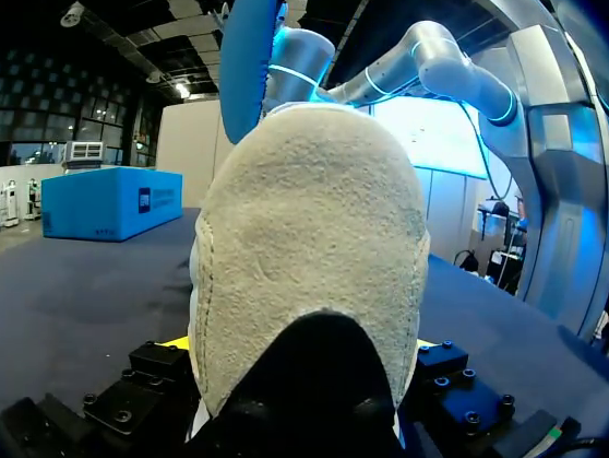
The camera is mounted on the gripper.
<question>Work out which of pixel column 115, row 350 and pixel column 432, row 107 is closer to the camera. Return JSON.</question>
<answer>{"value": "pixel column 115, row 350"}</answer>
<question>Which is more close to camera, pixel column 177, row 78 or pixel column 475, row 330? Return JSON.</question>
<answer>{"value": "pixel column 475, row 330"}</answer>
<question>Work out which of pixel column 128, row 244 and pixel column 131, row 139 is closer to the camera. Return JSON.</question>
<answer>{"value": "pixel column 128, row 244"}</answer>
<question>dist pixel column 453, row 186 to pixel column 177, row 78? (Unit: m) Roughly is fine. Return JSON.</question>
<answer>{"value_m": 6.4}</answer>
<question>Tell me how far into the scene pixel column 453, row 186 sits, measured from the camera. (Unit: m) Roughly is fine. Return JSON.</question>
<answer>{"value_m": 2.2}</answer>
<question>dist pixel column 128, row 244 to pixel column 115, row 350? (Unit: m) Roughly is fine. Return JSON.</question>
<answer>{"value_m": 0.3}</answer>
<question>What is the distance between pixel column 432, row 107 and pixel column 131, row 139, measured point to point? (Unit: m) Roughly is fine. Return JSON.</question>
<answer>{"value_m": 6.3}</answer>
